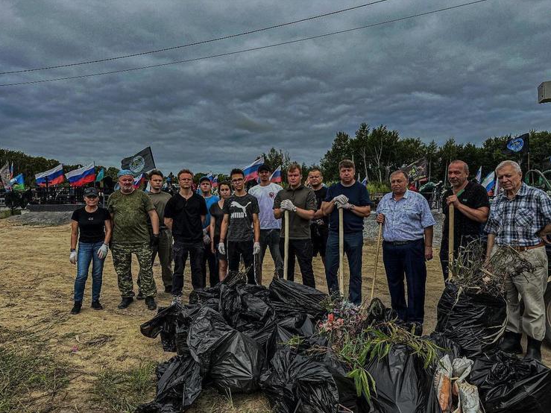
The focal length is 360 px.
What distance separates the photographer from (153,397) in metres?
2.73

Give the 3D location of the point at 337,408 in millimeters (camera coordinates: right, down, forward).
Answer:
(368, 1203, 2133)

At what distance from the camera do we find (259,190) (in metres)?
5.46

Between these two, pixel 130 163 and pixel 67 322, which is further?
pixel 130 163

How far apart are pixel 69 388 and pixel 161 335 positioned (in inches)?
36.0

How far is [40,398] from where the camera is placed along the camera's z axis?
2.75 m

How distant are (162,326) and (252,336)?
45.8 inches

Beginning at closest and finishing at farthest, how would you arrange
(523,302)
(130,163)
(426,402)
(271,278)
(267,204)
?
1. (426,402)
2. (523,302)
3. (267,204)
4. (271,278)
5. (130,163)

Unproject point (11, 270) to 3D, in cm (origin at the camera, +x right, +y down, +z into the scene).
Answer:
(-535, 131, 730)

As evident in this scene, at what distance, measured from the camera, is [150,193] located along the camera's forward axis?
5.98 metres

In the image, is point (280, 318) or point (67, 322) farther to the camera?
point (67, 322)

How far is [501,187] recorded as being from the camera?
3328 mm

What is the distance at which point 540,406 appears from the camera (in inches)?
88.4

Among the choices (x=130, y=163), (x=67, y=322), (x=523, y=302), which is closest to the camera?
(x=523, y=302)

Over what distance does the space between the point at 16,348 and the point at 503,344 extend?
4764mm

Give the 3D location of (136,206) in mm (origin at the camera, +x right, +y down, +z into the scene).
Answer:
(-1865, 6, 4838)

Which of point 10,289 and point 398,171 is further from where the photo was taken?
point 10,289

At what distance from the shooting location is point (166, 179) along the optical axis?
99.9ft

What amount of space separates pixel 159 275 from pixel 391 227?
4.93m

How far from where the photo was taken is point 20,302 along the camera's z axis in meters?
5.19

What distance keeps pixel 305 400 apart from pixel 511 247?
230 cm

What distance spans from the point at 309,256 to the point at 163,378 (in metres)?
2.55

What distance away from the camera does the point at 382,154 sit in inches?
1726
